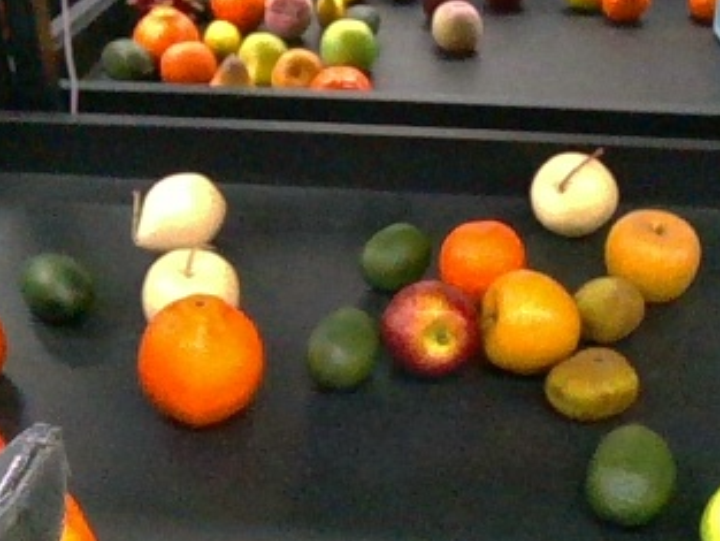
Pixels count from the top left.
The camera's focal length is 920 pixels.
The camera is separated from the spot at (198,100) by 1165 millimeters.
The camera is separated from the spot at (143,192) by 1048 millimeters.
The camera is separated from the spot at (670,330) by 858 millimeters.
The camera is separated from the spot at (106,305) by 860 millimeters.
The camera is separated from the spot at (679,295) by 906 millimeters.
The camera is separated from the spot at (219,1) by 1598 millimeters.
The z-distance from the camera to the spot at (445,77) is 1465 millimeters.
